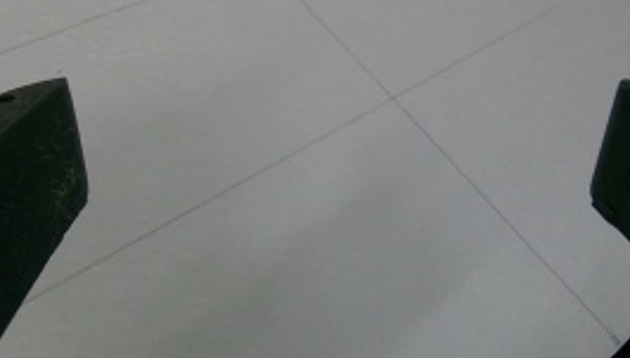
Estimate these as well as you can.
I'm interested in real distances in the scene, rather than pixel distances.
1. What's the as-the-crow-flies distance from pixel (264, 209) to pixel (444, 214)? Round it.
6cm
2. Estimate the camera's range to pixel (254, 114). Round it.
18cm
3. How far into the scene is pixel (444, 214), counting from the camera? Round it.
17cm
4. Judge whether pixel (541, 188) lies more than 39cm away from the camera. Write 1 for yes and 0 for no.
0
